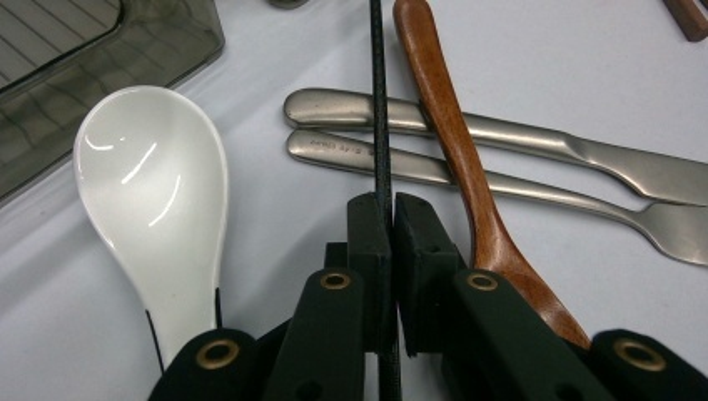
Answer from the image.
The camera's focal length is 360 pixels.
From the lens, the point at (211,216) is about 11.1 centimeters away.
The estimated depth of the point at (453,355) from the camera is 7.1 centimeters.
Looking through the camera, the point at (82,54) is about 10.7 centimeters away.
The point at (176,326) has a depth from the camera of 9.3 centimeters.
